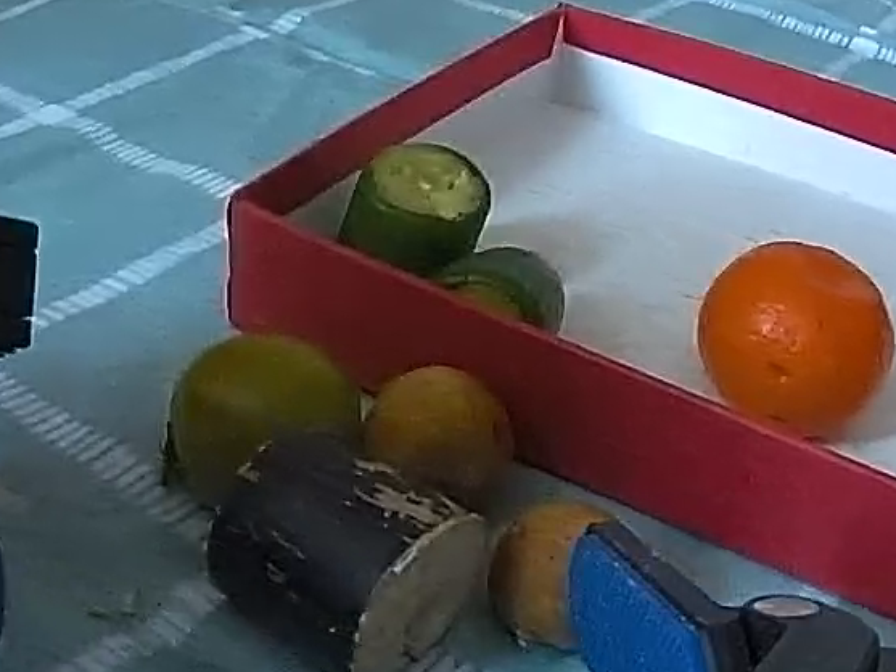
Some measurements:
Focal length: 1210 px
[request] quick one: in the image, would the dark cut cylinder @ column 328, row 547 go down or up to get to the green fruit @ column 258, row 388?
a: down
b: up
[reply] b: up
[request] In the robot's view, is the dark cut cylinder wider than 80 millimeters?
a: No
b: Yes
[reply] a: No
